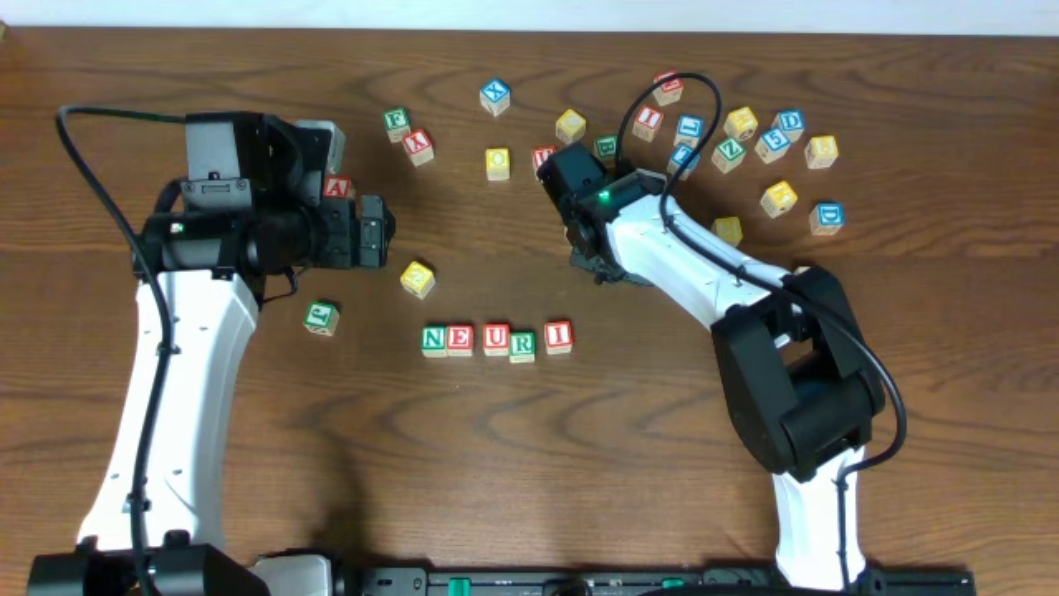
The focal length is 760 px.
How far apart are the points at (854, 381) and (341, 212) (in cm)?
43.8
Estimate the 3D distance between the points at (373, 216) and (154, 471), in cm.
32.8
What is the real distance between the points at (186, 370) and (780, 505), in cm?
47.5
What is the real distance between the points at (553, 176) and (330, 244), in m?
0.239
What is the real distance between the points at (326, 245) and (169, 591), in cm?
35.4
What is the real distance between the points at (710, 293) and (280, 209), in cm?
35.3
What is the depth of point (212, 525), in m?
0.430
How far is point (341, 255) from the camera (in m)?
0.675
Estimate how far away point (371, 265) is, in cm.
69.2
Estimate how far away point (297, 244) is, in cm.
63.0
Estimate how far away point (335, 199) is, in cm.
66.6
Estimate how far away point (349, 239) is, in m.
0.672
